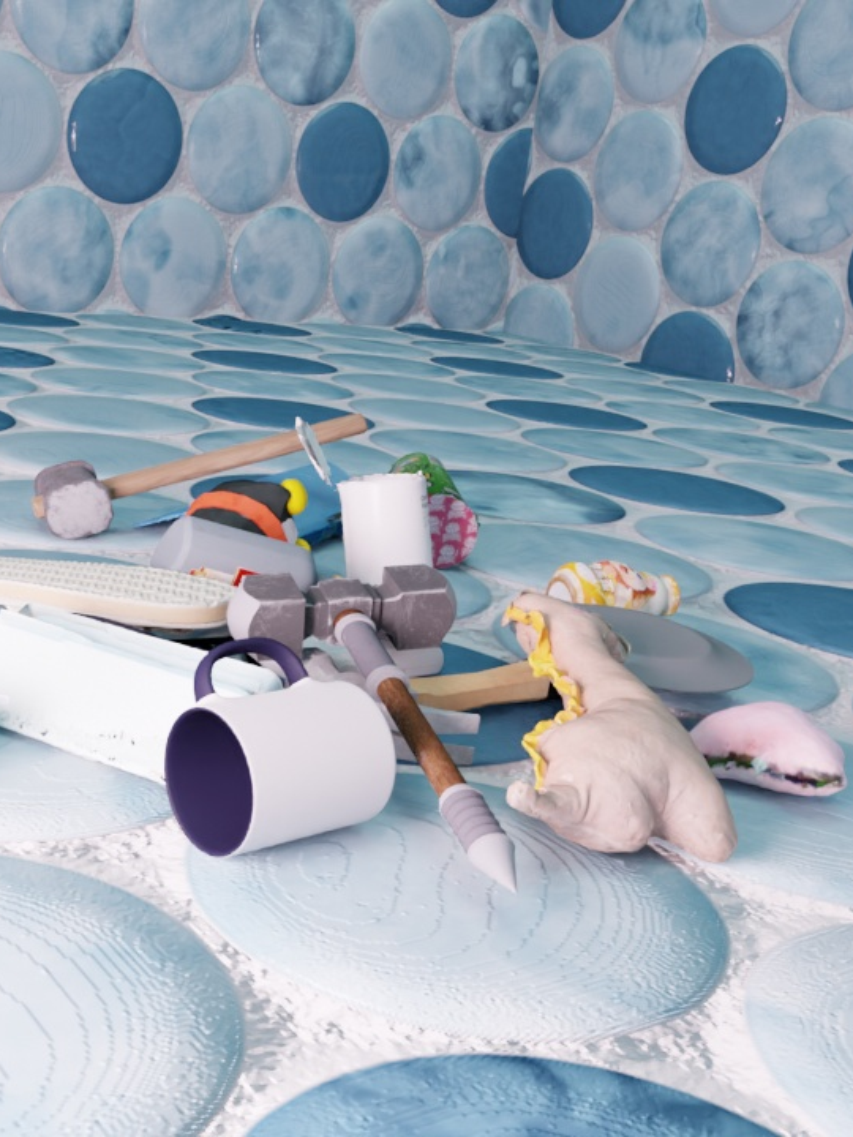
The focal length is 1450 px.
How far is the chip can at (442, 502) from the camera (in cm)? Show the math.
Opposite edges: (413, 452), (463, 562)
Real size across the line of sight ≈ 12.1 cm
Size in pixels = √((463 - 413)² + (562 - 452)²) = 121 px
Distance = focal length · real size / size in pixels = 1450 · 12.1 / 121 = 145.0 cm
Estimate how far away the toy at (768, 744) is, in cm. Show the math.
Opposite edges: (689, 731), (845, 768)
Real size across the line of sight ≈ 10.2 cm
Size in pixels = √((845 - 689)² + (768 - 731)²) = 160 px
Distance = focal length · real size / size in pixels = 1450 · 10.2 / 160 = 92.4 cm
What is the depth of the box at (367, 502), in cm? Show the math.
Opposite edges: (323, 424), (381, 585)
Real size across the line of sight ≈ 14.8 cm
Size in pixels = √((381 - 323)² + (585 - 424)²) = 171 px
Distance = focal length · real size / size in pixels = 1450 · 14.8 / 171 = 125.5 cm
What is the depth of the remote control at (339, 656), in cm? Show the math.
Opposite edges: (296, 652), (444, 662)
Real size across the line of sight ≈ 10.7 cm
Size in pixels = √((444 - 296)² + (662 - 652)²) = 148 px
Distance = focal length · real size / size in pixels = 1450 · 10.7 / 148 = 104.8 cm
